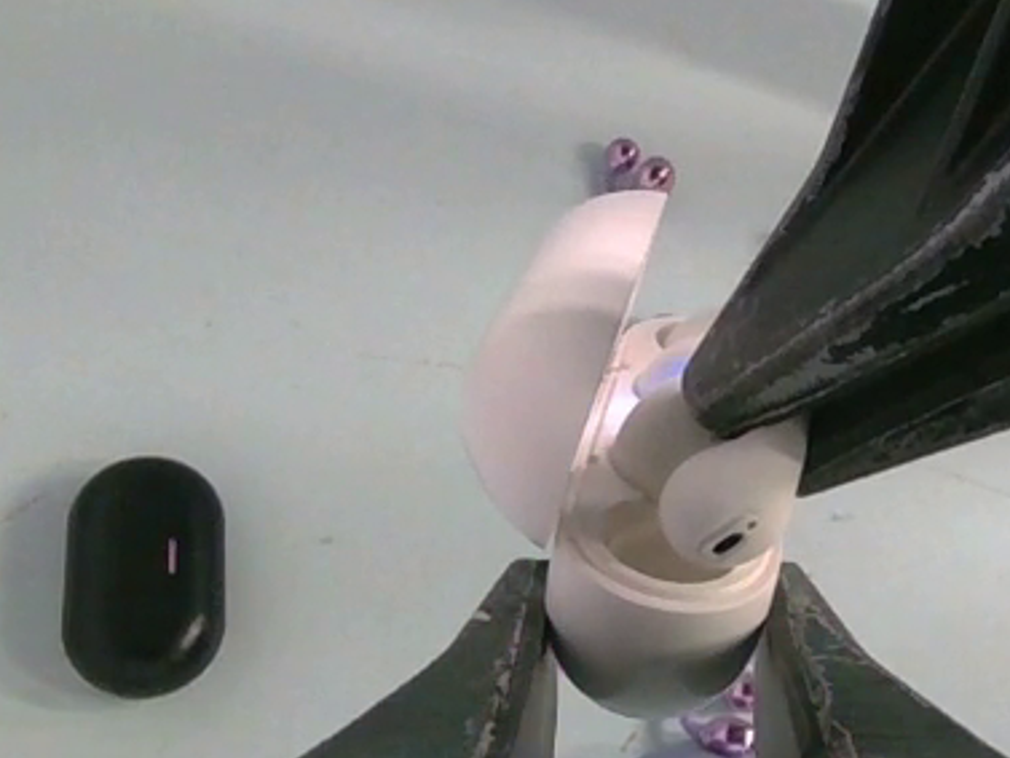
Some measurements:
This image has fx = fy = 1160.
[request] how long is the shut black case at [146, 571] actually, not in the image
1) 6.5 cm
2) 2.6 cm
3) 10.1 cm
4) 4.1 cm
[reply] 1
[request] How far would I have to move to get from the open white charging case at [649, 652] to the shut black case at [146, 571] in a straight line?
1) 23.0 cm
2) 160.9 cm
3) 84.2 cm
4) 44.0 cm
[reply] 1
